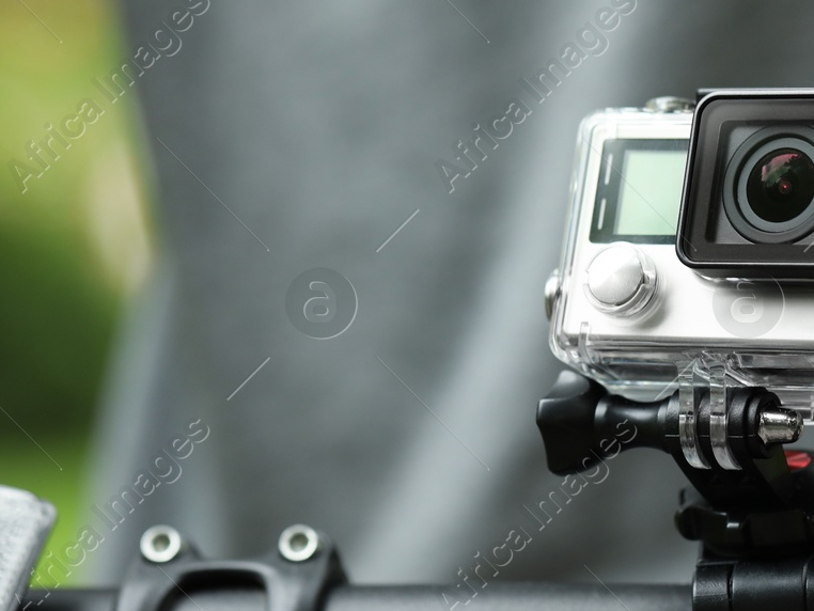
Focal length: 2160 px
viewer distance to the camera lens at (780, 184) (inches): 15
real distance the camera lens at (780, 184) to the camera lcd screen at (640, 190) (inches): 1
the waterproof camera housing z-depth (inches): 15
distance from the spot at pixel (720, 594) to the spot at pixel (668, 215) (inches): 3
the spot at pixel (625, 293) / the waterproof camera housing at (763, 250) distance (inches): 1
